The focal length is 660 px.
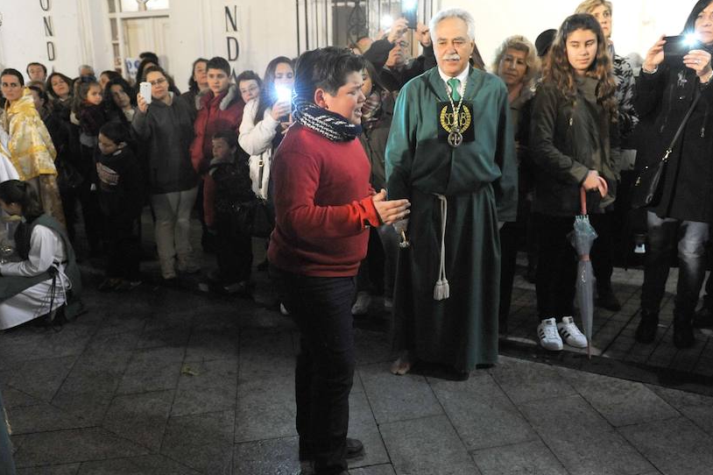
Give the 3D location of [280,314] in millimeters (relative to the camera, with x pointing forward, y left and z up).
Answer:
(5104, 590, -597)

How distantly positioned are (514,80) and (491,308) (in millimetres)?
1630

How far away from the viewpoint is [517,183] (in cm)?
383

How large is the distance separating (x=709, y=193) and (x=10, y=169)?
16.0 ft

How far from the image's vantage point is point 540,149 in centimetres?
402

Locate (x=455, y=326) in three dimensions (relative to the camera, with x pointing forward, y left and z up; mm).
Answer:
(3903, -585, -528)

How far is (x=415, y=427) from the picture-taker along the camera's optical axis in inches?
134

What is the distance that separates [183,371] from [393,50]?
2946 millimetres

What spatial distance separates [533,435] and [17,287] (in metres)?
3.78

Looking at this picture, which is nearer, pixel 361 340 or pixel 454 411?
pixel 454 411

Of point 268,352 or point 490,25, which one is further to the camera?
point 490,25

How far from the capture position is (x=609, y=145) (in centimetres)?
418

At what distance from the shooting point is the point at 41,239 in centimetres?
483

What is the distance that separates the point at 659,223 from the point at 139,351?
11.6 feet

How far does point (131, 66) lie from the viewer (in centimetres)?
1006

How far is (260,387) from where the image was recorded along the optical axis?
3.88 m

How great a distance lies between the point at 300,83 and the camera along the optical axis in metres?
2.52

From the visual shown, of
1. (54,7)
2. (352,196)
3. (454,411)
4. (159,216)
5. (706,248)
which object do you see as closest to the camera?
(352,196)

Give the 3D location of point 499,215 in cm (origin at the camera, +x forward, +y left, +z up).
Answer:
(383, -84, 13)

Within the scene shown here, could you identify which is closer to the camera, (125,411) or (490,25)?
(125,411)

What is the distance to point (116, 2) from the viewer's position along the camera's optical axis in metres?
11.1

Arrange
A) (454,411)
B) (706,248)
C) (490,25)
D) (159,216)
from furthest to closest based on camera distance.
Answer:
(490,25) → (159,216) → (706,248) → (454,411)

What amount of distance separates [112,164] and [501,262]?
10.8ft
